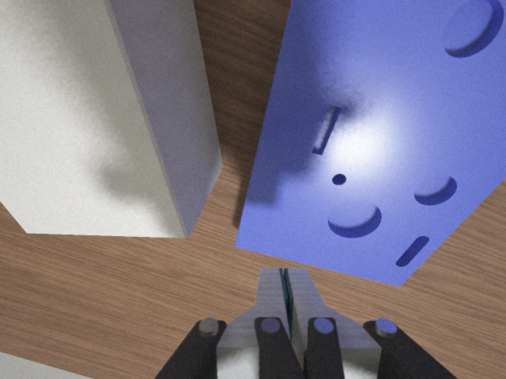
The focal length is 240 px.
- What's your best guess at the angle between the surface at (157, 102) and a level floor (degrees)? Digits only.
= 90
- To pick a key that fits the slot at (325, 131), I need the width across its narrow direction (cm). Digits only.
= 0.5
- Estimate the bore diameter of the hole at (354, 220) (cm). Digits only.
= 2.5
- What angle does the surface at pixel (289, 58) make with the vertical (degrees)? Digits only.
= 90
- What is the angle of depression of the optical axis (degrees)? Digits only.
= 55
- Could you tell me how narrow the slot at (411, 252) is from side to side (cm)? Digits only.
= 0.6
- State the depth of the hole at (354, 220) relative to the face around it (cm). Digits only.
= 0.6
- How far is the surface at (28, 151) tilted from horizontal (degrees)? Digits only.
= 0
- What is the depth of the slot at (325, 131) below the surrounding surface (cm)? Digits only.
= 0.4
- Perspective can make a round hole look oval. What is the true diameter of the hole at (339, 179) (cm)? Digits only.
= 0.6
